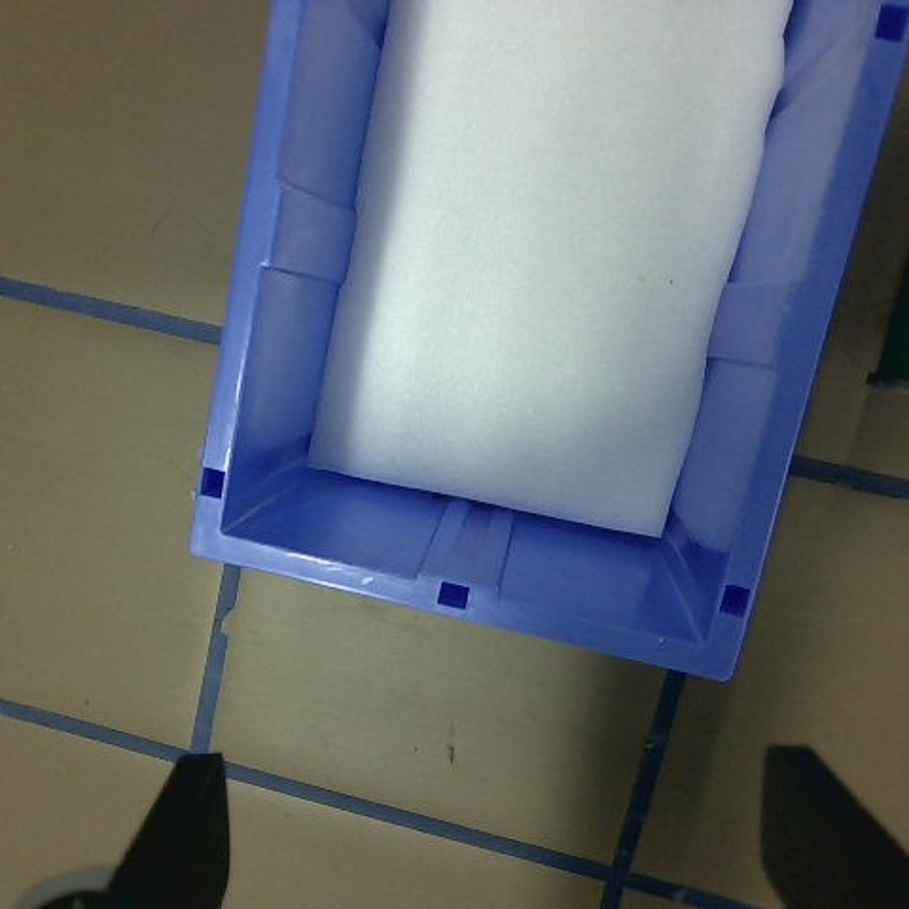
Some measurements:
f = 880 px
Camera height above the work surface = 17.2 inches.
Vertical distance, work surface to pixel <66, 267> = 0.0 inches.
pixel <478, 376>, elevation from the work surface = 1.2 inches.
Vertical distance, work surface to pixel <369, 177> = 1.2 inches.
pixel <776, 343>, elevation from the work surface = 5.0 inches.
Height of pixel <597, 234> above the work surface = 1.1 inches.
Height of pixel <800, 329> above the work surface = 5.2 inches.
